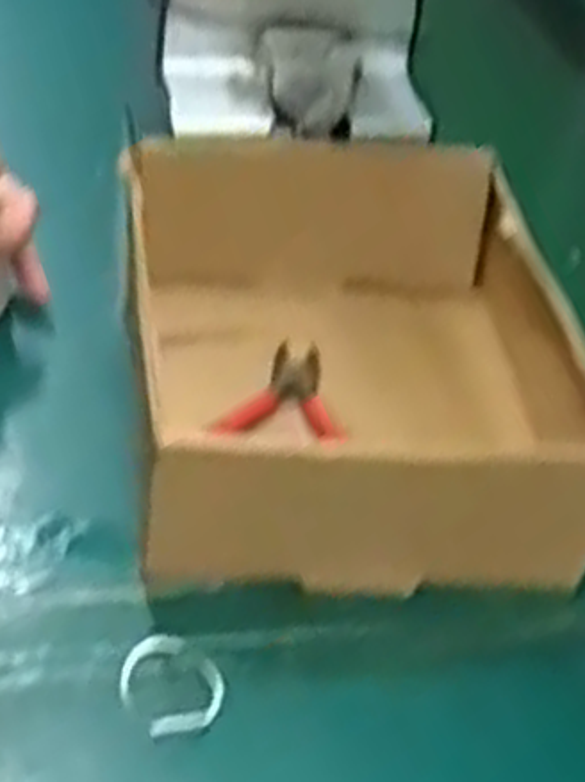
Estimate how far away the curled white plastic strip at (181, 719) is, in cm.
49.7
